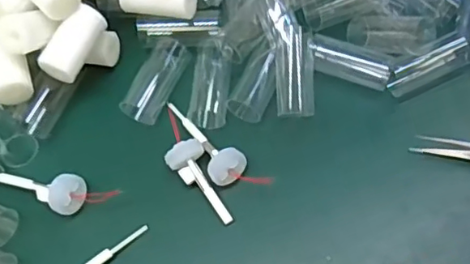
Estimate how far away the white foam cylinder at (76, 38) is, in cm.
30.2
